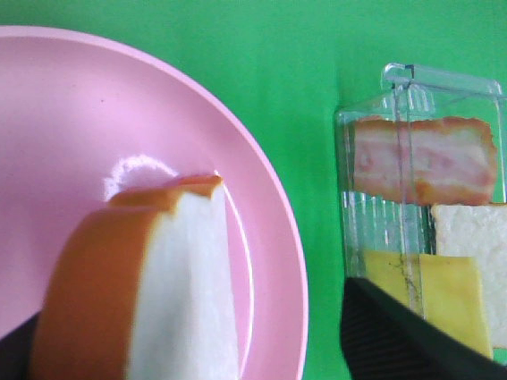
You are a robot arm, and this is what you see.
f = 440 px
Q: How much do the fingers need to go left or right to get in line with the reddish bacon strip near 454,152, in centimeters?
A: My estimate is 11.5 cm to the right.
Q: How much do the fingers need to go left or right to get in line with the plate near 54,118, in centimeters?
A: My estimate is 6.1 cm to the left.
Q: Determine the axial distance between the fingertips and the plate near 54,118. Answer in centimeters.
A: 6.5 cm along the approach axis.
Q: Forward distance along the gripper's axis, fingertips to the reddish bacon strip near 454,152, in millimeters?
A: That'd be 104 mm.
